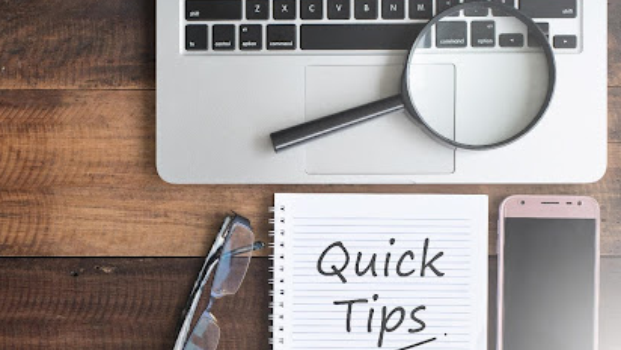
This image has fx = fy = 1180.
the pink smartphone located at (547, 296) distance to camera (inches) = 33.0
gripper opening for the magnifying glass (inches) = 3.8
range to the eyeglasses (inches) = 33.4
